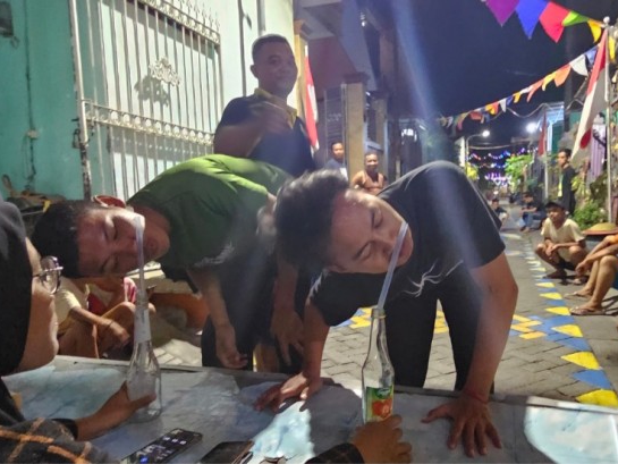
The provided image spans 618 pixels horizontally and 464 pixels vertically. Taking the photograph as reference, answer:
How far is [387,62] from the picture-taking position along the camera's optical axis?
47.8ft

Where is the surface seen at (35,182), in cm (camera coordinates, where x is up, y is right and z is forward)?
(35, -192, 342)

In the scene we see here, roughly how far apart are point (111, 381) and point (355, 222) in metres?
1.15

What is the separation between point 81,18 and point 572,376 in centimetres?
417

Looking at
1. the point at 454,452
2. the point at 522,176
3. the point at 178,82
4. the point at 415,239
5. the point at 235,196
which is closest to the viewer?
the point at 454,452

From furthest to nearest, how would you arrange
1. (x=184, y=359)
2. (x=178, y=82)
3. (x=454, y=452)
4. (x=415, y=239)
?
1. (x=178, y=82)
2. (x=184, y=359)
3. (x=415, y=239)
4. (x=454, y=452)

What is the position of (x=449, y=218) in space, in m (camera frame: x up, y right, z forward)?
(0.04, 0.45, 1.46)

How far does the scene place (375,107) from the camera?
13.2 metres

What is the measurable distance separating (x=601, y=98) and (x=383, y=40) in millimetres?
8799

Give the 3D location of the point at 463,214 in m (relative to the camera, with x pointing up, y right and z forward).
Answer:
(0.05, 0.48, 1.43)

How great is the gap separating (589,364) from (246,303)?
106 inches

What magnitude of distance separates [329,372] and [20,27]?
3186 millimetres

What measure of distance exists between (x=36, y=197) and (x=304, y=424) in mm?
2696

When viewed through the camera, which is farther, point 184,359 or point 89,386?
point 184,359

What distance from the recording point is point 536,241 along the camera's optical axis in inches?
398

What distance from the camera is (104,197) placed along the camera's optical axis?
2346mm

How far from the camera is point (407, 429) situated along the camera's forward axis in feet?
4.25

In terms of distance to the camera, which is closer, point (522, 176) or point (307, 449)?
point (307, 449)

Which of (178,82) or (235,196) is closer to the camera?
(235,196)

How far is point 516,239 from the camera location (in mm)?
10822

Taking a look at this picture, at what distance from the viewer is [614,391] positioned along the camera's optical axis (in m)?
2.83

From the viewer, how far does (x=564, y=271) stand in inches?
247

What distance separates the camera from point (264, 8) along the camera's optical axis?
208 inches
